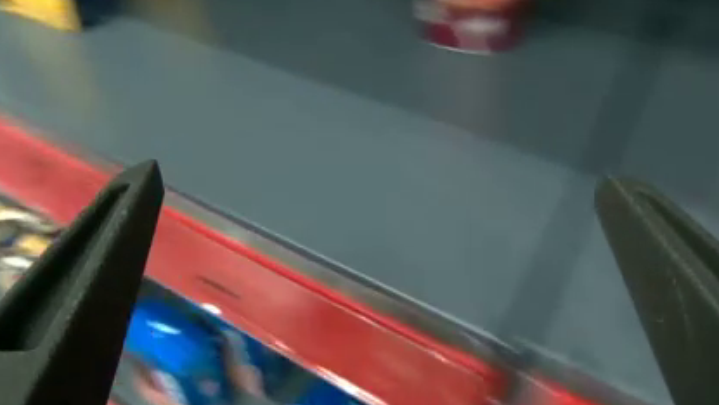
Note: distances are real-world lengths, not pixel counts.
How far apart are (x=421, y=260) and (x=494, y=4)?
0.684 ft

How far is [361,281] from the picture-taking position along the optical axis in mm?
270

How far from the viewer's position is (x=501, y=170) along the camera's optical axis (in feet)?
1.071

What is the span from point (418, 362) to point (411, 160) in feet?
0.375

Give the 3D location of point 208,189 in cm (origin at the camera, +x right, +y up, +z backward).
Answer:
(-8.1, 0.7, -30.5)

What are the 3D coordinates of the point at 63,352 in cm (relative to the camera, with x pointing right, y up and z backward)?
(-4.1, -2.1, -7.8)

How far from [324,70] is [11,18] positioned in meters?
0.257

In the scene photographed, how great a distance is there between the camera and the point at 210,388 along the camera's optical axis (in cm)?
52.2

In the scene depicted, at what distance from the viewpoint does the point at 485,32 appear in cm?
40.6

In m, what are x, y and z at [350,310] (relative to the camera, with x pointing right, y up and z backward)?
(-0.004, -0.054, -0.284)

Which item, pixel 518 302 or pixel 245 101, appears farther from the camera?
pixel 245 101

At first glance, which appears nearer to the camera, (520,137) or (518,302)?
(518,302)

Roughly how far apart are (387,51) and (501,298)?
223 millimetres

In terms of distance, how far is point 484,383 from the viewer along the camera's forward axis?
265 millimetres

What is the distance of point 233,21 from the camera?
0.439m

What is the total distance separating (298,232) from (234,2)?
259mm

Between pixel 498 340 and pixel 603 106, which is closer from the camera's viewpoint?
pixel 498 340

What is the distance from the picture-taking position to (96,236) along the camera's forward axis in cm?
9.8

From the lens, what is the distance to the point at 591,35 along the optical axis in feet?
1.451

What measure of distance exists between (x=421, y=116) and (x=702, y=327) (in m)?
0.282

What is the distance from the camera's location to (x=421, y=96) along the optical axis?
1.239 feet
